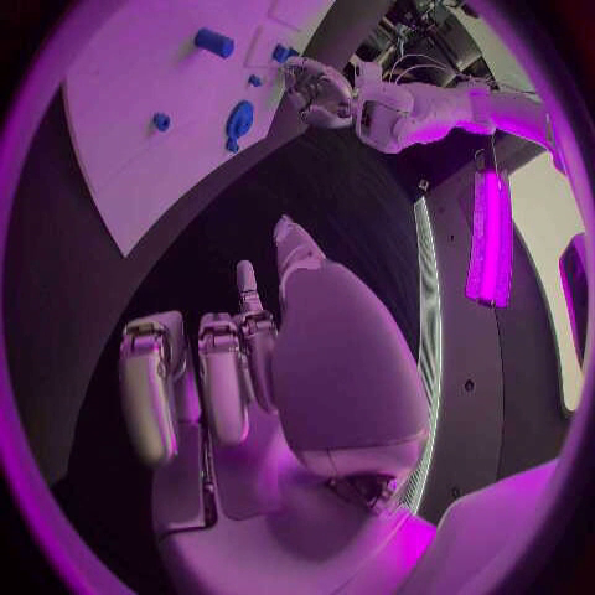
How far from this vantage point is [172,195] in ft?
0.67

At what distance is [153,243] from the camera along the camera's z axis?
0.23 metres

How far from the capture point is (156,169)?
0.468ft

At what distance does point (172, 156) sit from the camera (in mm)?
156

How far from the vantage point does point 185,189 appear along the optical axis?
0.23 m

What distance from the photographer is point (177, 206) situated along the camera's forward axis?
0.25 m

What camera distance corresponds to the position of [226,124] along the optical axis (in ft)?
0.68

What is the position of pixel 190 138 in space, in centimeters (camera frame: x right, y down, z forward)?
(-13.8, -17.2, 16.2)

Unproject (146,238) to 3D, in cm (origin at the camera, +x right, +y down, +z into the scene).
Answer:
(-23.8, -7.7, 20.7)

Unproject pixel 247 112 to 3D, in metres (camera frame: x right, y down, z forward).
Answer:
(-0.076, -0.248, 0.209)

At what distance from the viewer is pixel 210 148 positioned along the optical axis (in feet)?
0.70

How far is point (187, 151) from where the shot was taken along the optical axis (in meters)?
0.18
